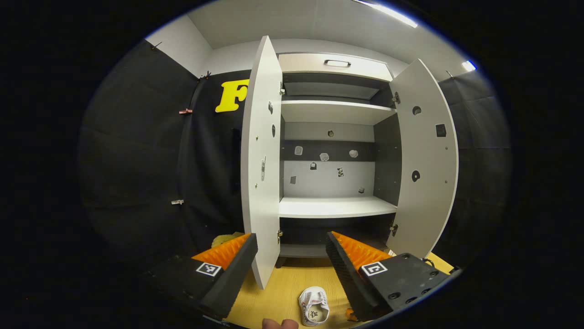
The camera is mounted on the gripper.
Prompt: What's the distance to the point at column 243, row 106 from the camera position?
Response: Approx. 87.8 centimetres.

Prompt: closer to camera: the point at column 254, row 130 or the point at column 389, row 192?
Response: The point at column 254, row 130.

Prompt: Figure out whether the point at column 254, row 129 or the point at column 406, row 108 is nearer the camera.
Response: The point at column 254, row 129.

Prompt: Straight-line distance, the point at column 383, row 147 to the point at column 408, row 147?
Response: Approx. 22.2 centimetres.

Prompt: What's the range from the camera to the point at column 383, row 147?
Response: Approx. 61.5 centimetres.

Prompt: From this vantage point, how far off is the point at column 408, row 147?
Response: Approx. 39.8 centimetres.

